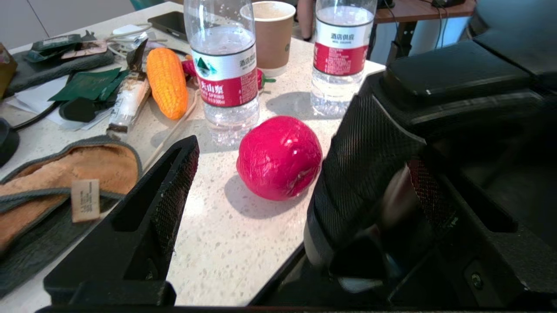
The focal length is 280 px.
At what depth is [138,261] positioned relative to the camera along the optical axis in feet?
0.24

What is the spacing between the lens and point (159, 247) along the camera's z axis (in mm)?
86

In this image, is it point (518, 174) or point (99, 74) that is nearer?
point (518, 174)

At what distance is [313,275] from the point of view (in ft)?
0.74

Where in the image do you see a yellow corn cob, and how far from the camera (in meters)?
[166,82], 0.363 meters

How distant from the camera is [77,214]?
240 mm

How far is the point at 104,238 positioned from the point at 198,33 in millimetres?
213

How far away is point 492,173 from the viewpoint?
108 millimetres

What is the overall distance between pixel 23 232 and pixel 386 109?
0.28m

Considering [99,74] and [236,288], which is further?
[99,74]

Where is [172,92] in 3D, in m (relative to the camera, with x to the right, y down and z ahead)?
(-0.136, -0.088, 0.357)

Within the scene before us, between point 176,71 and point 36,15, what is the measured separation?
4.279 ft

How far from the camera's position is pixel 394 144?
0.09 meters

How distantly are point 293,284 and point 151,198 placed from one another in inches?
6.36

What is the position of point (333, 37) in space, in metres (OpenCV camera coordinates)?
(0.057, -0.136, 0.309)

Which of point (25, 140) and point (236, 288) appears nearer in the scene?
point (236, 288)

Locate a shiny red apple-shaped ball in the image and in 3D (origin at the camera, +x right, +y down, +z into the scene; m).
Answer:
(280, 158), at (0.000, -0.004, 0.238)

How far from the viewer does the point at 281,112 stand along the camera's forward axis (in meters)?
0.39

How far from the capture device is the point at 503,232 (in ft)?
0.26

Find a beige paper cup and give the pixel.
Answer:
(273, 37)
